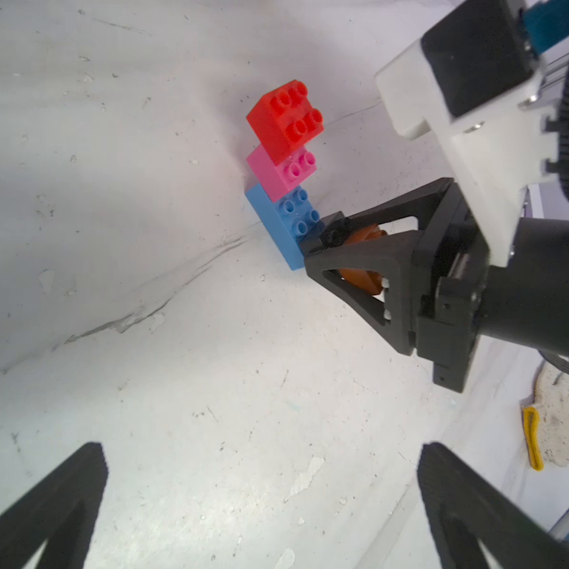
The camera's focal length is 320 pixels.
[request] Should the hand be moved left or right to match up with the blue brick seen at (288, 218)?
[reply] right
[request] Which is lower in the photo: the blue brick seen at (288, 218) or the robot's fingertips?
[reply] the robot's fingertips
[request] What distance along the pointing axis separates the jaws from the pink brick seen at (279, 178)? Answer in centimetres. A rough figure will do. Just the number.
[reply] 15
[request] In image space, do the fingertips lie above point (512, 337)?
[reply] no
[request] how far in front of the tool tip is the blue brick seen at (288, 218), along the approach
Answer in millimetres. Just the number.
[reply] 153
